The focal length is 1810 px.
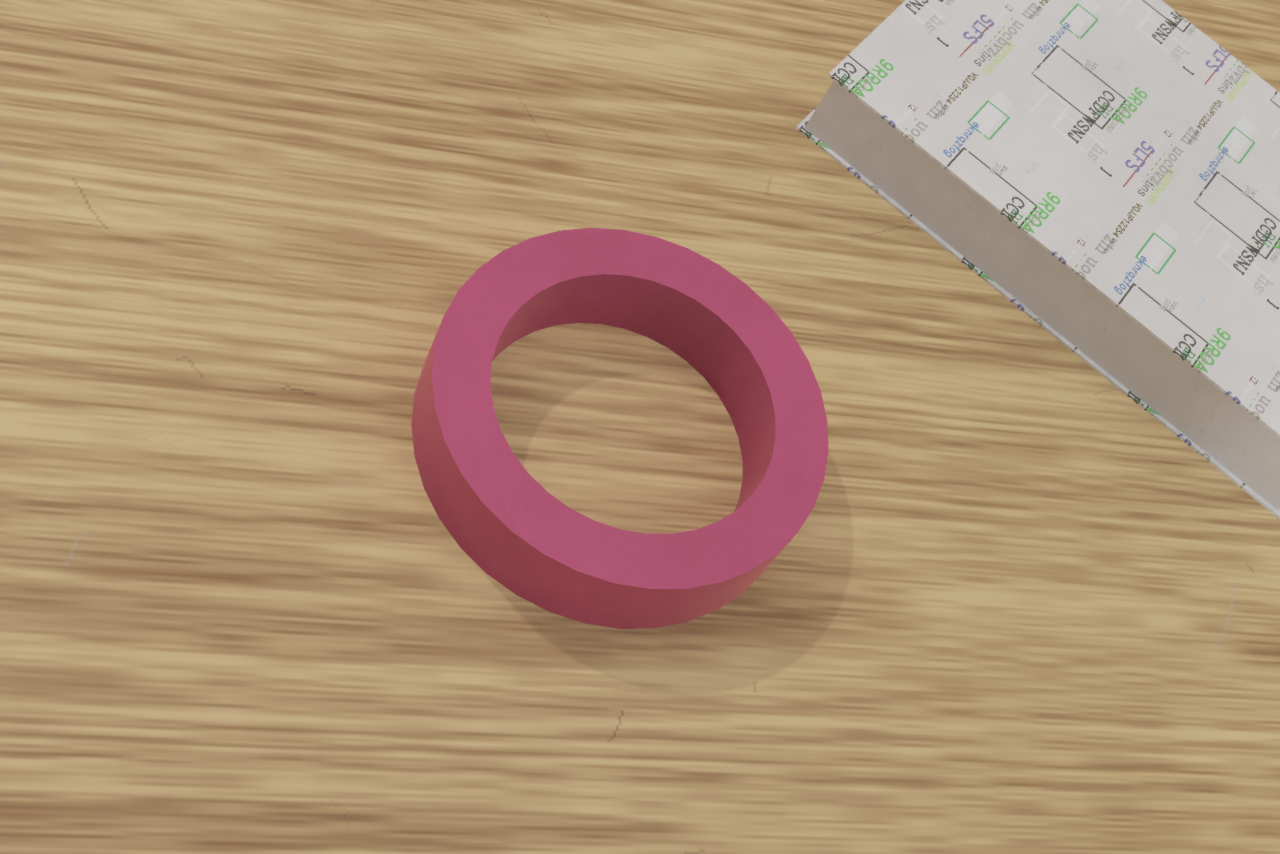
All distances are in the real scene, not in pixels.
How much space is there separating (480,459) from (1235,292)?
0.248 m

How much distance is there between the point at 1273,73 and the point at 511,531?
1.208 ft

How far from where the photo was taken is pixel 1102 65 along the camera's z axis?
578 mm

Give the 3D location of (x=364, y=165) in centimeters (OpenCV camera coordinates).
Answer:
(-7.6, -7.2, 49.9)

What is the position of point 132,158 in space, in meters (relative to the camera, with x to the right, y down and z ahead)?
(-0.133, -0.071, 0.476)

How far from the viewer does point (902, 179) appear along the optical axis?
21.56 inches

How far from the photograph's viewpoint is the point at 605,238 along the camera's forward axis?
482mm

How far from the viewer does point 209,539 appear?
0.430 meters

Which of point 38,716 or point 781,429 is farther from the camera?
point 781,429

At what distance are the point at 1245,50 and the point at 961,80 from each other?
154 mm

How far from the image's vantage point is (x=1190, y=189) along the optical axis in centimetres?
56.2

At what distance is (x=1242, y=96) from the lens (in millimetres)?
592

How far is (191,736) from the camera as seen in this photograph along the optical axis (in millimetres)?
405

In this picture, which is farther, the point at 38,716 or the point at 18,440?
the point at 18,440

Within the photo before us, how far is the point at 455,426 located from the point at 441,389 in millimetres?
11

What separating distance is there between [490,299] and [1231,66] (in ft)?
0.933

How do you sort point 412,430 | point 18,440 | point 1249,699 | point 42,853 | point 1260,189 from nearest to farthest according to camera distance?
point 42,853
point 18,440
point 412,430
point 1249,699
point 1260,189

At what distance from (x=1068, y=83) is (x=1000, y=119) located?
3.4 cm

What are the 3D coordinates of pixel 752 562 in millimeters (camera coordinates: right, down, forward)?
(28, 33, 446)

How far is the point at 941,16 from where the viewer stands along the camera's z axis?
1.854 ft

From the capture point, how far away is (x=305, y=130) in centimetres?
49.9

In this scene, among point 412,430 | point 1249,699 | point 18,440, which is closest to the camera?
point 18,440

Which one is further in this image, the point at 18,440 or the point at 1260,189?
the point at 1260,189
